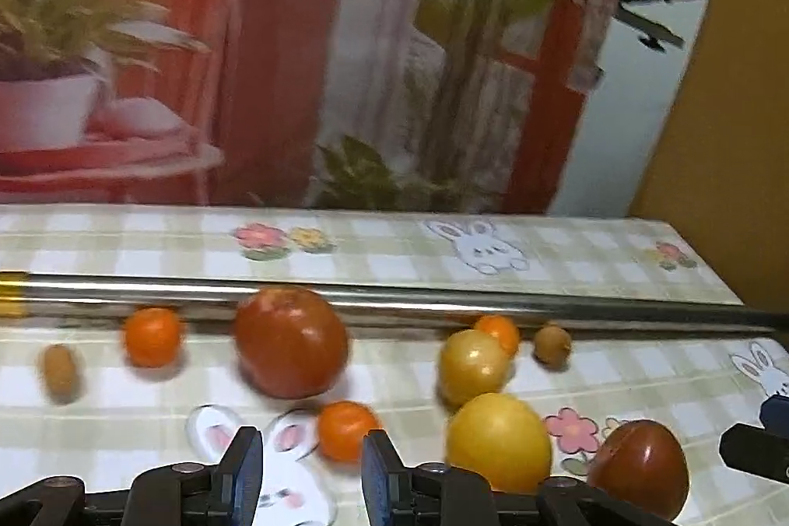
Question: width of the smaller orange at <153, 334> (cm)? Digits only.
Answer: 3.5

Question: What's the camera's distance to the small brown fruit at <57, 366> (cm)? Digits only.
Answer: 29.9

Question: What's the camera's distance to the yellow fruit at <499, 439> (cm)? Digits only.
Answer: 27.1

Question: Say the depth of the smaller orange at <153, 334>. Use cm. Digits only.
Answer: 32.2

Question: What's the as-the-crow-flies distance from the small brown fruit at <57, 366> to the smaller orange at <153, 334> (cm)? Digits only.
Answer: 5.8

